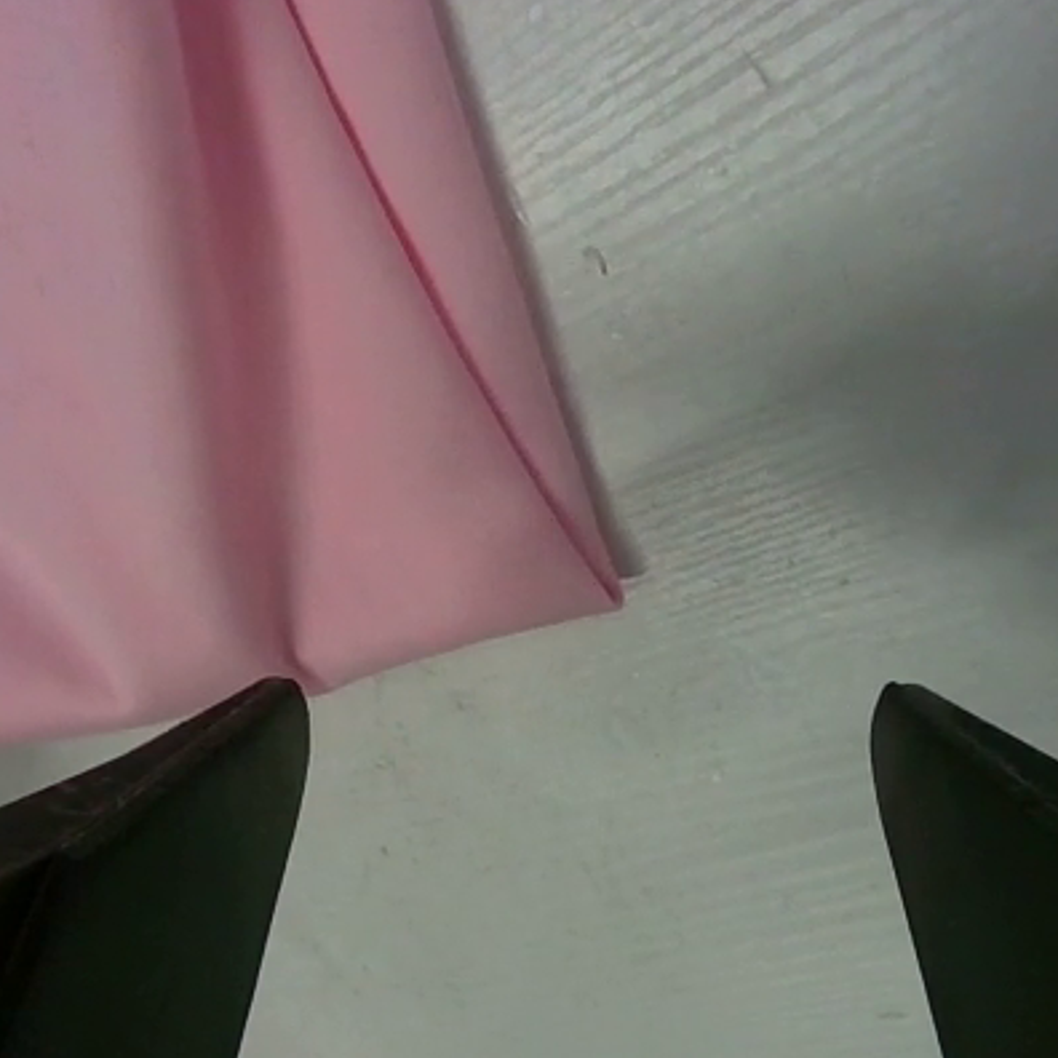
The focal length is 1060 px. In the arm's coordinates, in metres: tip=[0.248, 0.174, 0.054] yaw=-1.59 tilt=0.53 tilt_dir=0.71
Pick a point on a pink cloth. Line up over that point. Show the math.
Pink cloth: at (158, 388)
Where the gripper would land: (675, 540)
Error right in the picture: about -0.108 m
Error up in the picture: about 0.017 m
Picture right, in the arm's axes = (cos(yaw), sin(yaw)) = (cos(-1.59), sin(-1.59)) = (-0.019, -1.000)
Picture up, in the arm's axes = (-sin(yaw), cos(yaw)) = (1.000, -0.019)
Move = error right * picture right + error up * picture up = -0.108 * (-0.019, -1.000) + 0.017 * (1.000, -0.019) = (0.019, 0.108) m
Target = tip + move = (0.248, 0.174) + (0.019, 0.108) = (0.267, 0.282) m
Distance to move = sqrt(0.019^2 + 0.108^2) = 0.110 m
Lined up already (within 0.02 m)? 0.110 >= 0.02, so no
